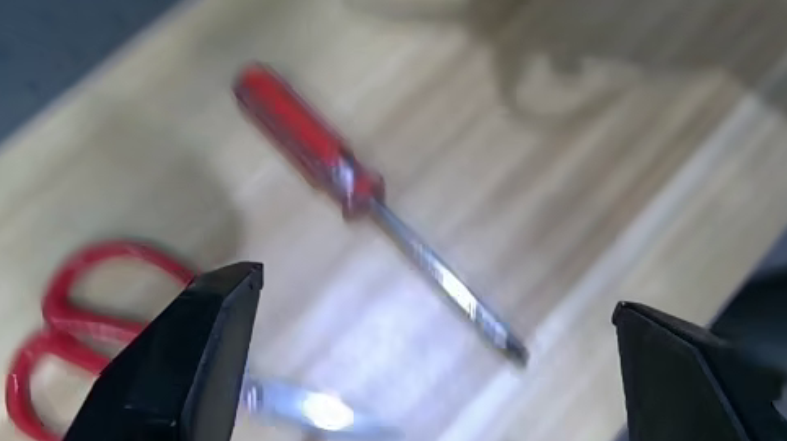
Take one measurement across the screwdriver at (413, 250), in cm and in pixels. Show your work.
Real span ≈ 18.5 cm
Endpoints: (241, 72), (523, 364)
Apparent span = √((523 − 241)² + (364 − 72)²) = 406 px
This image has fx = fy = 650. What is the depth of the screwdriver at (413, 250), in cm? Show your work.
Depth = focal length × real span ÷ apparent span = 650 × 18.5 ÷ 406 = 29.6 cm
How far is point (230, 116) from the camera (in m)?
0.319
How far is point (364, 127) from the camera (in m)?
0.311
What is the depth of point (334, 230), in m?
0.296
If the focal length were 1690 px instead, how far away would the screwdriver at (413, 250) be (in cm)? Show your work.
Depth = focal length × real span ÷ apparent span = 1690 × 18.5 ÷ 406 = 77.0 cm
